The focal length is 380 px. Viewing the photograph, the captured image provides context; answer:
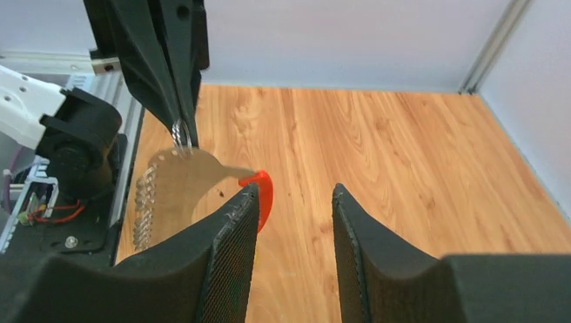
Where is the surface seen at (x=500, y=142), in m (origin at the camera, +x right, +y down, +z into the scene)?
(0.437, -0.039, 0.730)

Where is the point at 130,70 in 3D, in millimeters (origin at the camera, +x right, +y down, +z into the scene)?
(-100, -60, 246)

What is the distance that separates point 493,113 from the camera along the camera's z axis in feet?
2.602

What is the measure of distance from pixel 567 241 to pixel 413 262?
27.13 inches

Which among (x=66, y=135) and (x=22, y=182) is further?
(x=22, y=182)

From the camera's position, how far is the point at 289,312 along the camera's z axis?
46.6 cm

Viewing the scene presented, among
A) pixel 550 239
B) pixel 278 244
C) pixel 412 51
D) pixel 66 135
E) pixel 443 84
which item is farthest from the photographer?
pixel 443 84

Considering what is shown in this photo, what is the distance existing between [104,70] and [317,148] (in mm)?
433

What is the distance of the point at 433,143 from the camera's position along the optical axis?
2.304 ft

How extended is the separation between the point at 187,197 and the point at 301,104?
0.509 meters

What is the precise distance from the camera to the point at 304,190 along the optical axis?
59.0 cm

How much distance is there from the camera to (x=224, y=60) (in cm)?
76.6

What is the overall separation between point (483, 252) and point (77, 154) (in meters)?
0.566

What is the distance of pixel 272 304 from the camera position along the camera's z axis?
0.470 metres

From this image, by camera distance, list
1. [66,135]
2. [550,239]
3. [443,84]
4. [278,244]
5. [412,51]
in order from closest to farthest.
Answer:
[66,135], [278,244], [550,239], [412,51], [443,84]

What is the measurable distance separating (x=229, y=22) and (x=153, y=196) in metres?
0.551

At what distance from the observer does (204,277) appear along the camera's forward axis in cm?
7.4

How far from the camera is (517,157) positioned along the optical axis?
708mm

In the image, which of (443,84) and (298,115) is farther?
(443,84)

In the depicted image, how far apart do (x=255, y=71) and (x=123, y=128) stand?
29.4 cm

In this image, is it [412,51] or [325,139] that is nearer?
[325,139]

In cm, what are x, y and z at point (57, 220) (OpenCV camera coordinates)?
(-28.8, 7.4, 49.4)

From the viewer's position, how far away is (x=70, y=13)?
2.169 ft
